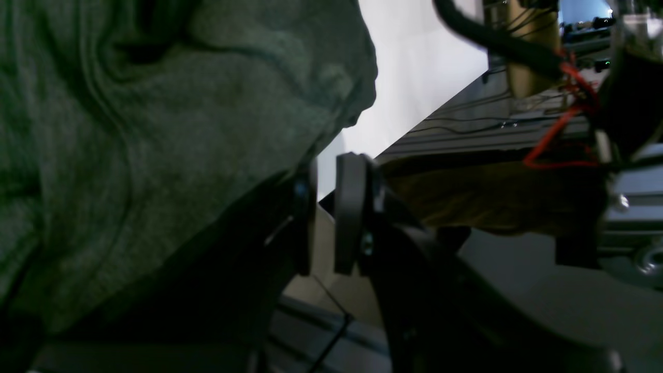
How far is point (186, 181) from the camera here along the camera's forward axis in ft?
0.376

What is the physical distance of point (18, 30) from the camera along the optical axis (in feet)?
0.278

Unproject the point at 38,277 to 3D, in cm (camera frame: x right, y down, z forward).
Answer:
(-10.0, 3.0, 9.3)

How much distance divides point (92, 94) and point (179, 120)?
28 millimetres

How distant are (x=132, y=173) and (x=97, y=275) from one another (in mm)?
39

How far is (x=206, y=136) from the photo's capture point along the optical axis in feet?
0.391

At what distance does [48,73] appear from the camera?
0.298ft

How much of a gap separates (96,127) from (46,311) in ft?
0.215

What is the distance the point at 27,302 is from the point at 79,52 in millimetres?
86

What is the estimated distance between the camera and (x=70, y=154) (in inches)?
3.71

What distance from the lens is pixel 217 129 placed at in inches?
4.78

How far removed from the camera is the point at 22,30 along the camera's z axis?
8.5 cm

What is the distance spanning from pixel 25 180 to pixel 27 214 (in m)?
0.011

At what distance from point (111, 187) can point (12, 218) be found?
0.028 meters

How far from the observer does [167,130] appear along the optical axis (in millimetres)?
111

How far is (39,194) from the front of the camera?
0.091 meters

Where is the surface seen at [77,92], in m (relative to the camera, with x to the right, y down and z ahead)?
(-0.089, -0.033, 0.095)

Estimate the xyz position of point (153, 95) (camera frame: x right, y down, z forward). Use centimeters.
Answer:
(-7.1, -3.6, 10.8)
